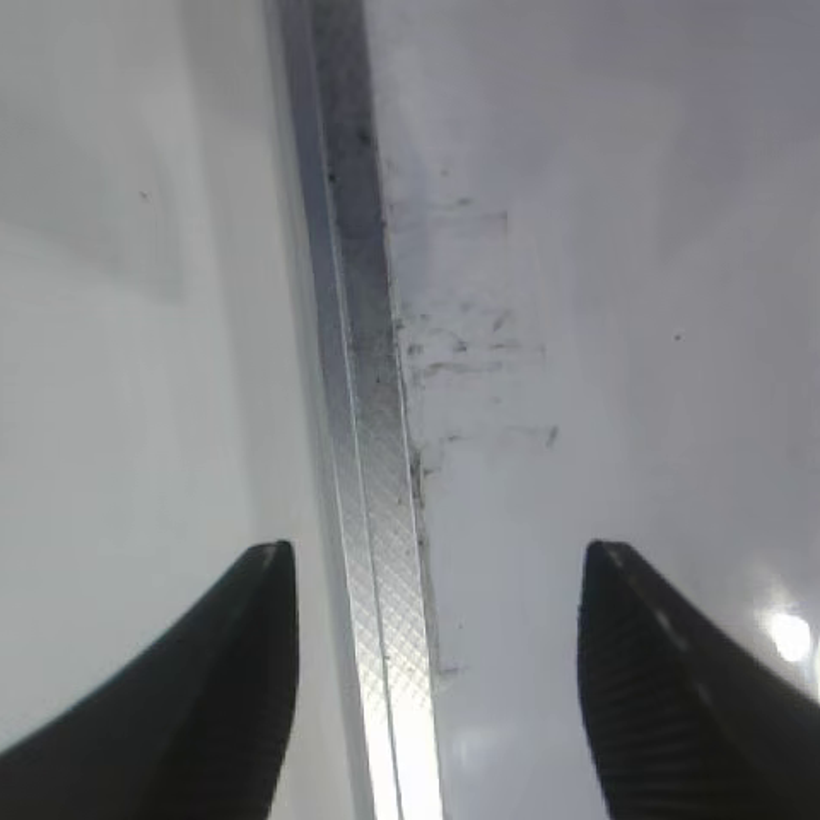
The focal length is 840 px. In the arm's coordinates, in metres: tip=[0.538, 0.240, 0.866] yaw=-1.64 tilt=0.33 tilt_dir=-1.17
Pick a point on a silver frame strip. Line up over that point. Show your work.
Silver frame strip: pixel (325, 41)
Where the gripper would land: (354, 469)
Error right in the image ≈ -0.004 m
Error up in the image ≈ 0.085 m
Image right, in the arm's axes = (cos(yaw), sin(yaw)) = (cos(-1.64), sin(-1.64)) = (-0.069, -0.998)
Image up, in the arm's axes = (-sin(yaw), cos(yaw)) = (0.998, -0.069)
Move = error right × image right + error up × image up = -0.004 × (-0.069, -0.998) + 0.085 × (0.998, -0.069) = (0.085, -0.002) m
New position = tip + move = (0.538, 0.240) + (0.085, -0.002) = (0.623, 0.238) m
Distance to move = √(0.085² + (-0.002)²) = 0.085 m
Lined up already (within 0.02 m)? 0.085 ≥ 0.02, so no
